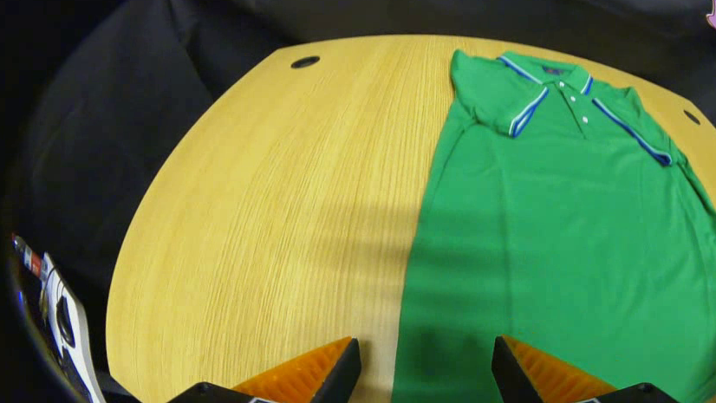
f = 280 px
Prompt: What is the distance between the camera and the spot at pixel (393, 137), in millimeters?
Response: 267

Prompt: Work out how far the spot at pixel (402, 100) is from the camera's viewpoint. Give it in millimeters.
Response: 310

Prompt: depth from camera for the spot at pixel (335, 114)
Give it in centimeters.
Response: 31.3

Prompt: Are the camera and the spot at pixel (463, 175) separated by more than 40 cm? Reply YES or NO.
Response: NO.

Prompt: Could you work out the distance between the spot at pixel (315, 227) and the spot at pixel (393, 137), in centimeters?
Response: 12.6

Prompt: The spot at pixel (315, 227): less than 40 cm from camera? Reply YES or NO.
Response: YES.

